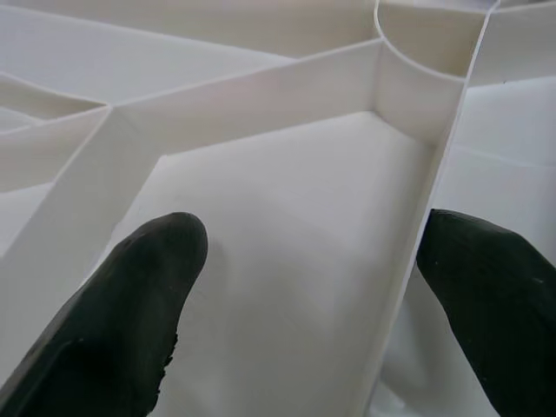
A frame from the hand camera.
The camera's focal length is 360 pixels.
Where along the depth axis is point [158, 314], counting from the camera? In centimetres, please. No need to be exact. Around 7 cm.
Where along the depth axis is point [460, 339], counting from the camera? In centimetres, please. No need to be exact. Around 8 cm.
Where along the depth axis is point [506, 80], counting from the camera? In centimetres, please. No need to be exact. Around 13 cm.
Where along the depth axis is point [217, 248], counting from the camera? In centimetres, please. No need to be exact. Around 12 cm.
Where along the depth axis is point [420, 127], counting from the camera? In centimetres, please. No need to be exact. Around 12 cm.
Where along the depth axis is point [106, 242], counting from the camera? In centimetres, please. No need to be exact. Around 13 cm.
